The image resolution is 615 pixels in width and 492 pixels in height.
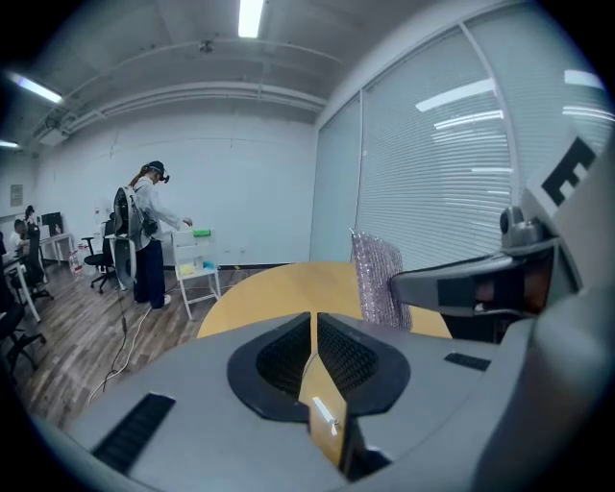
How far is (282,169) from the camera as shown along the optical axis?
2107 mm

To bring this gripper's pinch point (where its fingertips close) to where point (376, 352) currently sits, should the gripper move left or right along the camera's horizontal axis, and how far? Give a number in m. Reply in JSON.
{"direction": "right", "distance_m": 0.021}

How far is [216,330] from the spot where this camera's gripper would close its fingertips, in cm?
35.6

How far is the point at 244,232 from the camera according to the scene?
2.132 metres

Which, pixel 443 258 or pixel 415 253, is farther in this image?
pixel 415 253

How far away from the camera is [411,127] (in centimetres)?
65.9

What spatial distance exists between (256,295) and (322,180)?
1816 millimetres

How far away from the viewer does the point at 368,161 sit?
1071 mm

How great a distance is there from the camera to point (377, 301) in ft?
0.376

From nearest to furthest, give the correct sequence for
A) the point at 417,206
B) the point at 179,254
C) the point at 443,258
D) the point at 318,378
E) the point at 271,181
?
the point at 318,378, the point at 443,258, the point at 417,206, the point at 179,254, the point at 271,181

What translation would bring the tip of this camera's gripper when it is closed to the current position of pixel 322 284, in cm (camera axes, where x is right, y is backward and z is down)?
(4.5, -51.4, 12.5)

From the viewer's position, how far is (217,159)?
5.839ft

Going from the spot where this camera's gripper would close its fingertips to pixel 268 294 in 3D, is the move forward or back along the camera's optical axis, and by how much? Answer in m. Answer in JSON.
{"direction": "forward", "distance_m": 0.399}

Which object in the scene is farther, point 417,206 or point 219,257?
point 219,257

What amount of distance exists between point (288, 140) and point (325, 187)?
110.5 cm

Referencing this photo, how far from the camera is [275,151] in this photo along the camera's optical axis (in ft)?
6.624

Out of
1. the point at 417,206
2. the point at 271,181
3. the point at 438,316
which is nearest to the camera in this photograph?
the point at 438,316

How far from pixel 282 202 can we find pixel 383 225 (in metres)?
1.649

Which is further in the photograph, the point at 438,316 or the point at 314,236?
the point at 314,236

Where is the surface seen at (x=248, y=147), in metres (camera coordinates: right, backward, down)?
(-0.950, -1.886, -1.492)

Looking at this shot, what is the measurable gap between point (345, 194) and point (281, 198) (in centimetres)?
114.4

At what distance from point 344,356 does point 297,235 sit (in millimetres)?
2317

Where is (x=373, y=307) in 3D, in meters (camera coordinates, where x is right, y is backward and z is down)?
(0.053, -0.111, 0.054)

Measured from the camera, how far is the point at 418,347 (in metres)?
0.047

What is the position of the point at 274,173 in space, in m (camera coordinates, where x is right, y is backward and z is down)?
(-0.557, -2.082, -1.103)

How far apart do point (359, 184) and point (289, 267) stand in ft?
3.101

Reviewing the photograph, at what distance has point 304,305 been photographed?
46.7 centimetres
